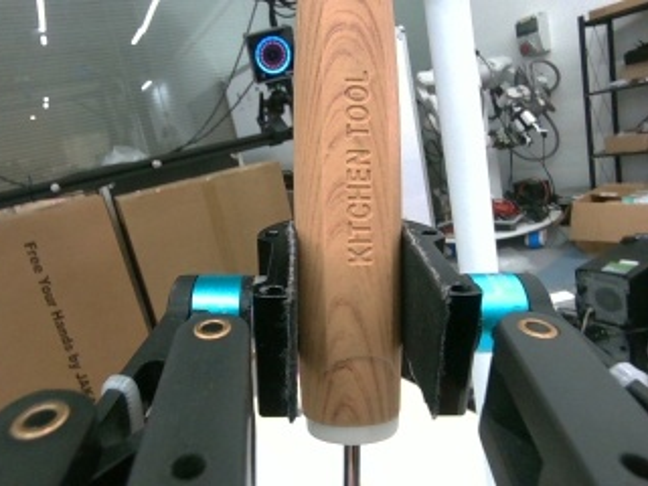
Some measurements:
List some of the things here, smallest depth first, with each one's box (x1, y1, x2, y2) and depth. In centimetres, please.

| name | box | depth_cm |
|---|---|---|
| black camera ring light | [255, 36, 292, 75] | 118.1 |
| brown cardboard box | [117, 162, 292, 318] | 196.0 |

